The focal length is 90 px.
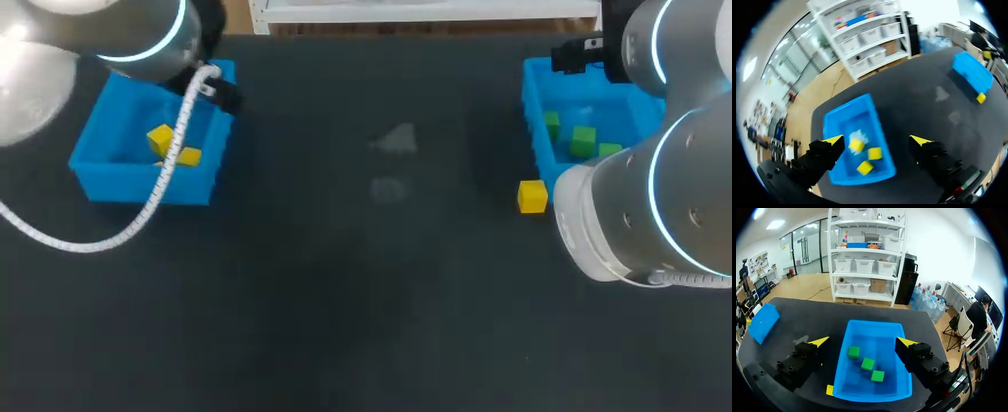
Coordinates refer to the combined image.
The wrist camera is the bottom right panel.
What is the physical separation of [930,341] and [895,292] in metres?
1.30

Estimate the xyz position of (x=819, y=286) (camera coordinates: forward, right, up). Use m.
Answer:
(2.138, -1.261, 0.546)

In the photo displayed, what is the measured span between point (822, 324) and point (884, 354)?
0.880 ft

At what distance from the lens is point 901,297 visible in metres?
1.65

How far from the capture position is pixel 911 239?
1.16 meters

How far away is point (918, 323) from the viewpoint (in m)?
0.37

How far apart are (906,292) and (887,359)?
1562mm

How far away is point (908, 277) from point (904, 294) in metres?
0.35

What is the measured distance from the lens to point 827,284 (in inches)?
89.14

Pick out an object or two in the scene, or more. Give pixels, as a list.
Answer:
- loose yellow cube (830, 389)

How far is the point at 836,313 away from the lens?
1.298 feet

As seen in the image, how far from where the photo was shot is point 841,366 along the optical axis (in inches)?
6.54

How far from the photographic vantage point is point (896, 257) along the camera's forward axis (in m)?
1.48

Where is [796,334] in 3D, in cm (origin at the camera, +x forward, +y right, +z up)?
(27.7, -29.3, -11.4)

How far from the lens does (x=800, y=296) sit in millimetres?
1745

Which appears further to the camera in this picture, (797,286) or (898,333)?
(797,286)

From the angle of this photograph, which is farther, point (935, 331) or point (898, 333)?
point (935, 331)

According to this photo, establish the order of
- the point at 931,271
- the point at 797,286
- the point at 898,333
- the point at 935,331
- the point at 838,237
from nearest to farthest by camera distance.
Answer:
the point at 898,333 < the point at 935,331 < the point at 838,237 < the point at 931,271 < the point at 797,286
